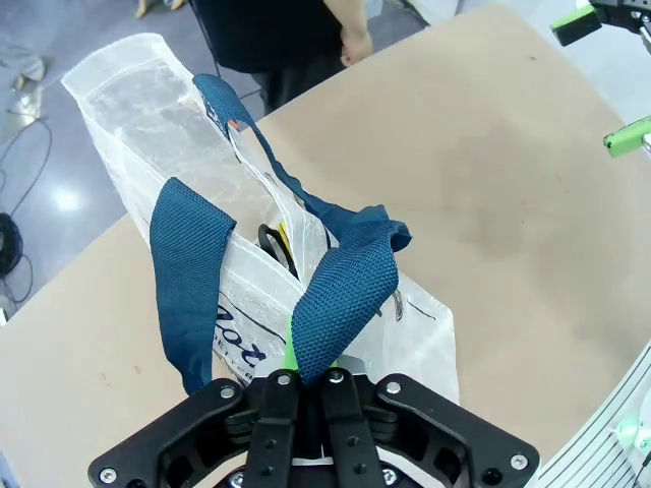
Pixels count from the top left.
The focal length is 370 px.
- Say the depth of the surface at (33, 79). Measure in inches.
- 68 in
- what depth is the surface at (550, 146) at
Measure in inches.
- 18 in
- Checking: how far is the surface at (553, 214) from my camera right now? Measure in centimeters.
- 43 cm
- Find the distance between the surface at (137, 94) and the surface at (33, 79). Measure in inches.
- 105 in
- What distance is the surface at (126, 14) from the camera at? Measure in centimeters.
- 180 cm
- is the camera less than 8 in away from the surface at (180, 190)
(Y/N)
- Y
